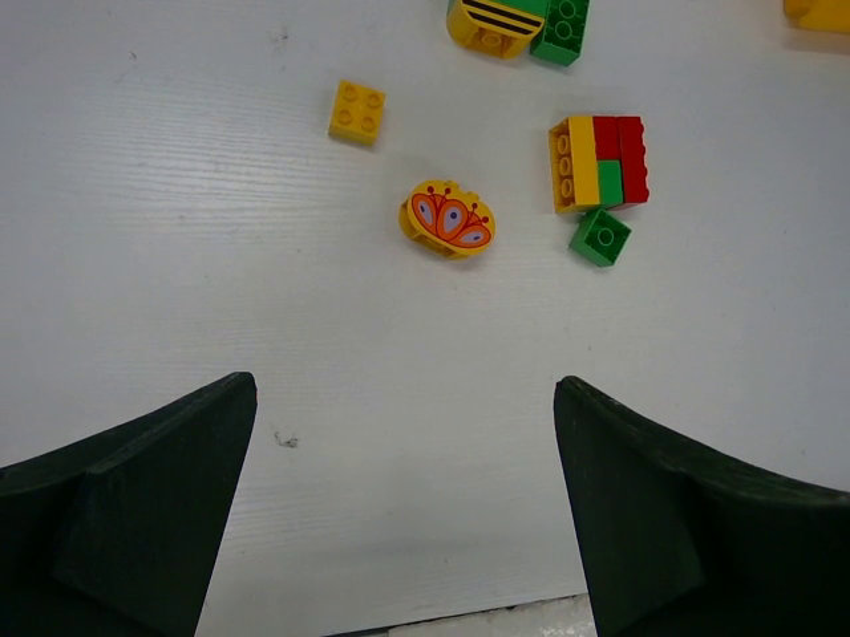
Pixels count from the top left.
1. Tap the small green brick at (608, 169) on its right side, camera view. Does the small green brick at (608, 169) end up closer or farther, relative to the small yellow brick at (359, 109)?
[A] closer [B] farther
[A] closer
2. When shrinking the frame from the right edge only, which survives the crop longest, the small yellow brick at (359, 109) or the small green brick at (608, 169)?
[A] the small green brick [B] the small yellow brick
[B] the small yellow brick
